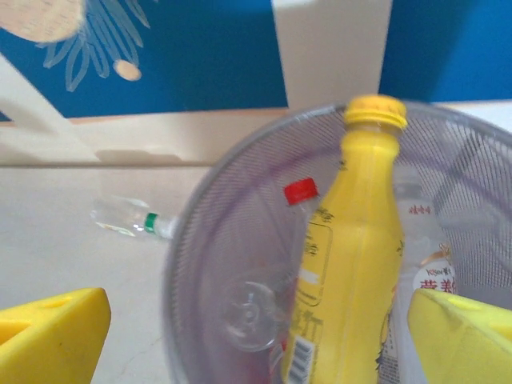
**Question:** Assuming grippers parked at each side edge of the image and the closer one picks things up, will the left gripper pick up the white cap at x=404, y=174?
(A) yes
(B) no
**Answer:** (B)

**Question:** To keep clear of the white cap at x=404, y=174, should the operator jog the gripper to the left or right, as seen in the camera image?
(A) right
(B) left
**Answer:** (B)

